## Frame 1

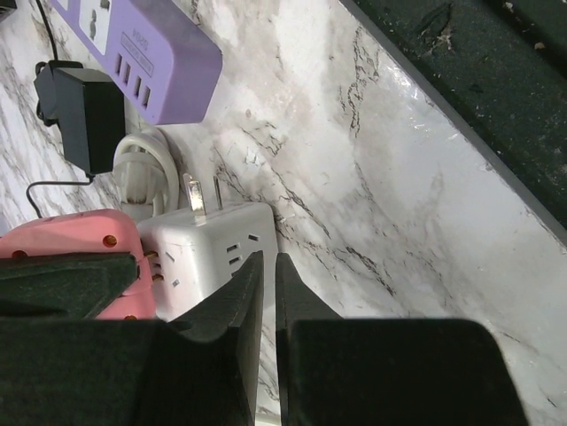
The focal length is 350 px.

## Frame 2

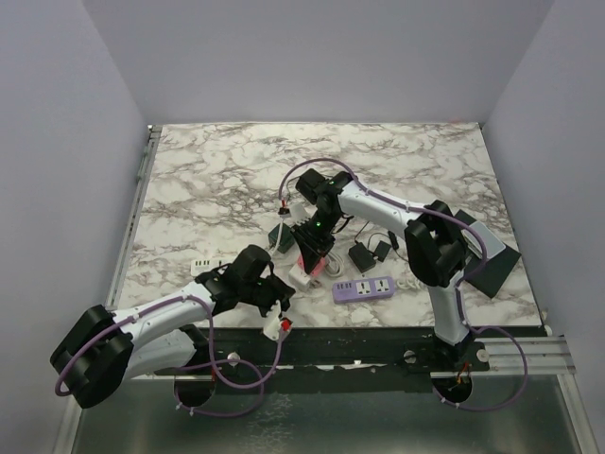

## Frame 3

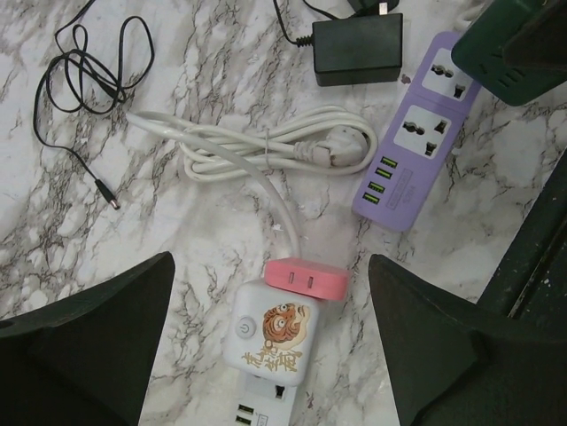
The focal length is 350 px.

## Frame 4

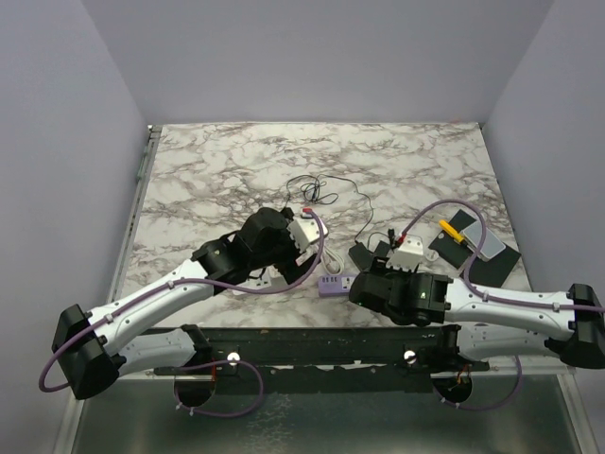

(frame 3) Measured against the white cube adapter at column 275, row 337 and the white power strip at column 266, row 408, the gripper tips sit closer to the white cube adapter.
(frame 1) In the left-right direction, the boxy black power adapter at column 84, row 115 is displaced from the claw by 13.9 cm to the left.
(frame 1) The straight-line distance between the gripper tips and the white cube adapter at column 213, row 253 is 2.7 cm.
